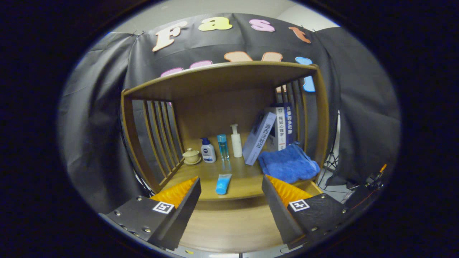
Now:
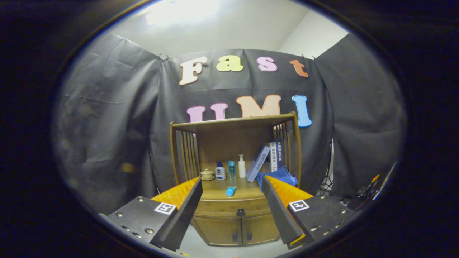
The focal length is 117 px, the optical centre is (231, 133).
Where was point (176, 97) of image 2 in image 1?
[149, 65]
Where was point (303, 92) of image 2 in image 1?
[307, 56]
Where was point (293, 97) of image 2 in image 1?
[297, 58]
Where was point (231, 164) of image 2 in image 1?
[221, 140]
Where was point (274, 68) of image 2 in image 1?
[271, 29]
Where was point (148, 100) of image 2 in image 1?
[116, 75]
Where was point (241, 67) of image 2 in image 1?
[229, 26]
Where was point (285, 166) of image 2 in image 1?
[298, 142]
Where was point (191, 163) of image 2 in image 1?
[170, 142]
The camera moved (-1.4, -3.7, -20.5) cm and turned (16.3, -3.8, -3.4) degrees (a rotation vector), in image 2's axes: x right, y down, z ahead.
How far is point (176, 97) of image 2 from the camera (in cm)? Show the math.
Same point in image 1: (149, 65)
Lens distortion: too large to triangulate
Depth by eye ≈ 83.7 cm
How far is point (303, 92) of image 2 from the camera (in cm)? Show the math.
Same point in image 1: (307, 56)
Lens distortion: too large to triangulate
Depth by eye ≈ 84.1 cm
